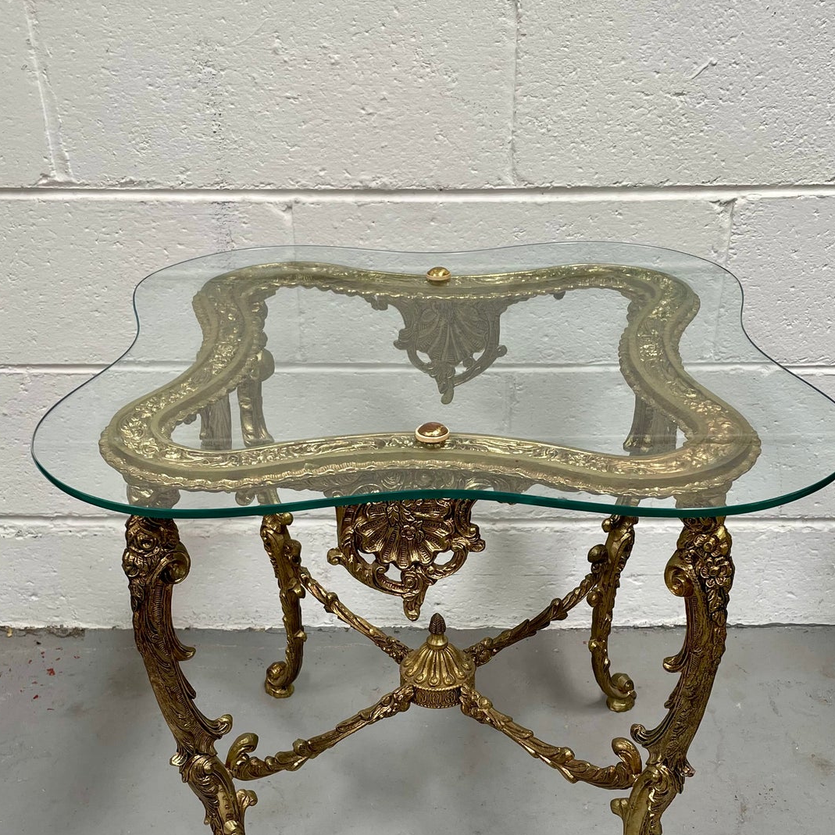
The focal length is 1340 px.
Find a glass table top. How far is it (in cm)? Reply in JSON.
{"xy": [442, 387], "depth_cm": 103.3}
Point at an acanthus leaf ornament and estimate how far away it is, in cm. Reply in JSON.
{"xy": [405, 544], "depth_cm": 95.4}
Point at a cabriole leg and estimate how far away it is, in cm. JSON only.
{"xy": [676, 739], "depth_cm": 100.6}
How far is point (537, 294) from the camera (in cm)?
116.3
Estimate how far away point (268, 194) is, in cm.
128.1
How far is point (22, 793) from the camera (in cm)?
127.7
